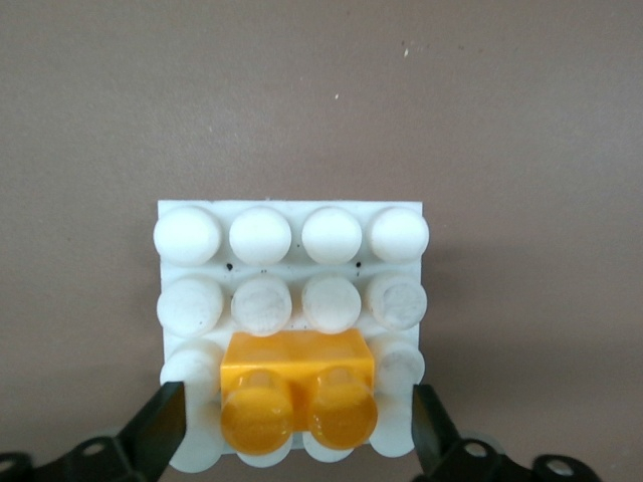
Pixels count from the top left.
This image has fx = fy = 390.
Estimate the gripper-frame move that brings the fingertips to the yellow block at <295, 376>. 0 centimeters left, 1 centimeter up, 1 centimeter back
